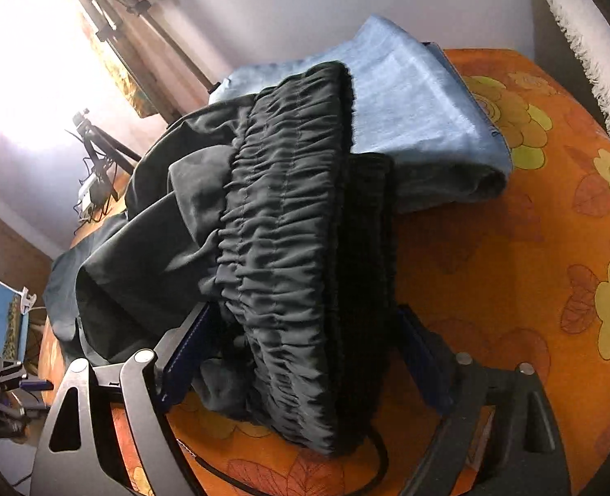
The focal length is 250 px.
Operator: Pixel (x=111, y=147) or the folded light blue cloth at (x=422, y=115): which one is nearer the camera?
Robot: the folded light blue cloth at (x=422, y=115)
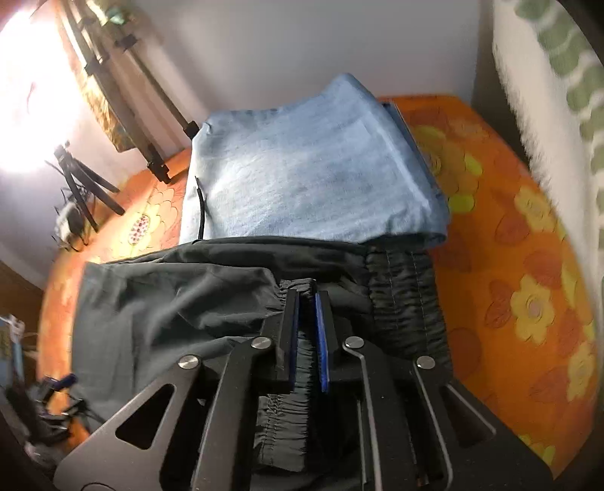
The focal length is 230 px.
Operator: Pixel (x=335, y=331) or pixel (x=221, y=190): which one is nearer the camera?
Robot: pixel (x=335, y=331)
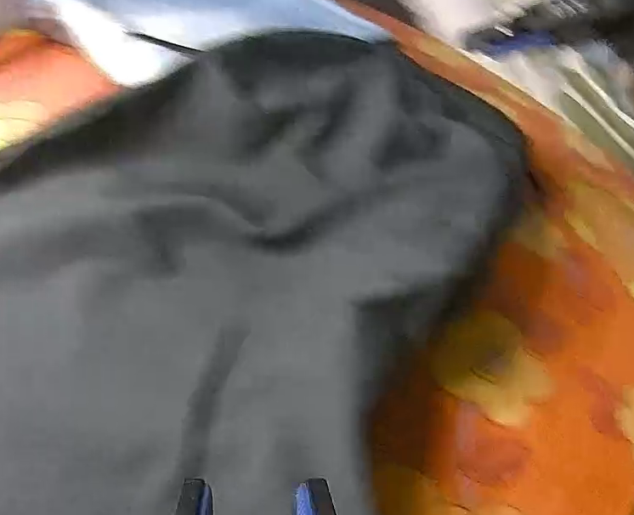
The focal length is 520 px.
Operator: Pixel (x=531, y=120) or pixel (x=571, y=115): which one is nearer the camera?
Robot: pixel (x=531, y=120)
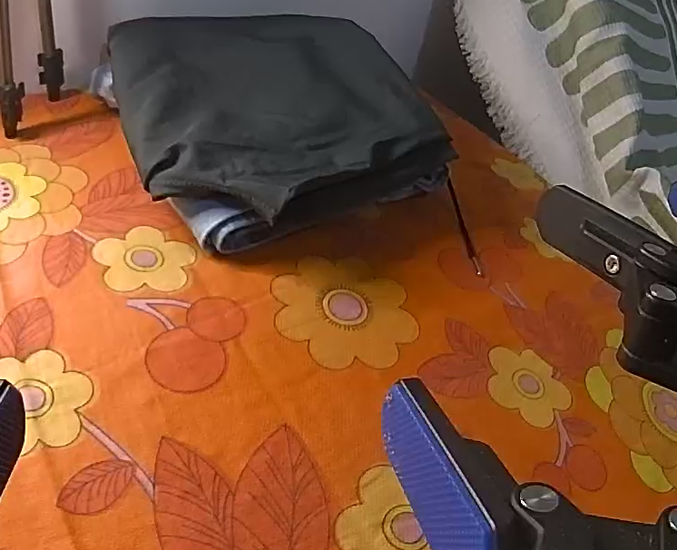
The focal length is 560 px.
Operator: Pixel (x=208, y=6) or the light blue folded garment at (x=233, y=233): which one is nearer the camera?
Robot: the light blue folded garment at (x=233, y=233)
